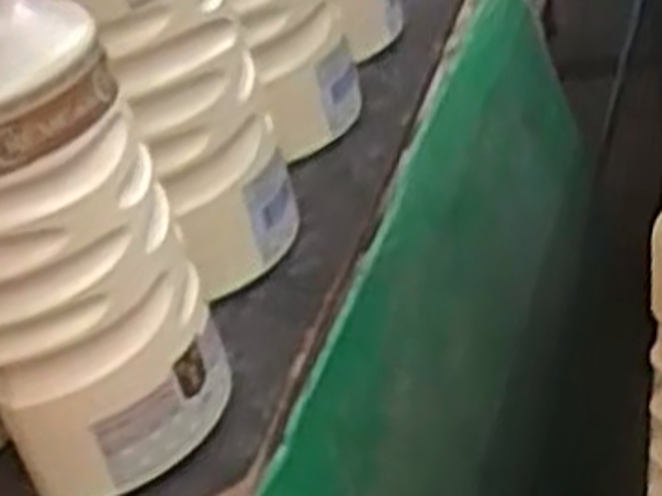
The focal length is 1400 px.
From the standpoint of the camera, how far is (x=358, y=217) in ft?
2.339

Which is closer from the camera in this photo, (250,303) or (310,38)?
(250,303)

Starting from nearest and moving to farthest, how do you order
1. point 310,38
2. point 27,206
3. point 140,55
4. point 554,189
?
1. point 27,206
2. point 140,55
3. point 310,38
4. point 554,189

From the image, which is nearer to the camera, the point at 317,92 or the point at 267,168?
the point at 267,168

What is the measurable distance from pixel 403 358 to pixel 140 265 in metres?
0.204

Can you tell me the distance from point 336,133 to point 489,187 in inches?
4.04

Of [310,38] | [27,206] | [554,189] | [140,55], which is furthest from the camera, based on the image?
[554,189]

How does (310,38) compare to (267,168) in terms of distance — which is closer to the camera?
(267,168)

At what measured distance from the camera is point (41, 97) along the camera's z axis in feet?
1.585

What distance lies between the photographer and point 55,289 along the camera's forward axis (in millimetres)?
509

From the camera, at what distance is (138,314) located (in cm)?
53.3

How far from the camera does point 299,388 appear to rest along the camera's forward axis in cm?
60.3

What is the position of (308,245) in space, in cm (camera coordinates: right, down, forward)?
(-1.1, -0.1, 68.9)

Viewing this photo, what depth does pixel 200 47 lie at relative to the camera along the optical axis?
608mm

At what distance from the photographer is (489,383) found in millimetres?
786

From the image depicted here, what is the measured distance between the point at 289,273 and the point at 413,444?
11.1 cm

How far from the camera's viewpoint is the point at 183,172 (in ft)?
2.063

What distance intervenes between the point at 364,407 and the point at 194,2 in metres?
0.199

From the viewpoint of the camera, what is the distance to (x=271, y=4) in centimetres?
71.3

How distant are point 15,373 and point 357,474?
183 millimetres

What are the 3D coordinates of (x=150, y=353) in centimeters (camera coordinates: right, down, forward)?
(-6.8, 4.0, 54.3)

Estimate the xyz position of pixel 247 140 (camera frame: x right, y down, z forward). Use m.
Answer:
(-0.036, -0.047, 0.626)

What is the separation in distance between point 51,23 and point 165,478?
18.6cm
